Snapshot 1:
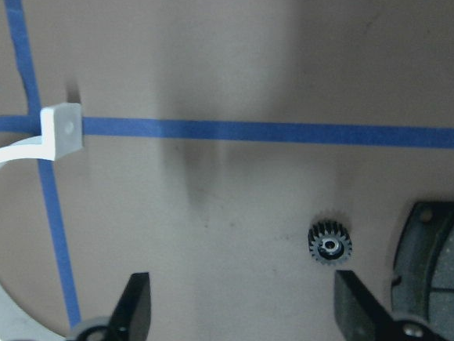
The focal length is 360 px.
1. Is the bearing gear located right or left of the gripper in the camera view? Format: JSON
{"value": "right"}
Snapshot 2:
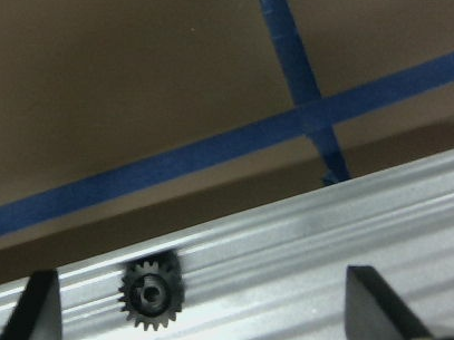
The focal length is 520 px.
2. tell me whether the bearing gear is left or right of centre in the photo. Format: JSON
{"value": "left"}
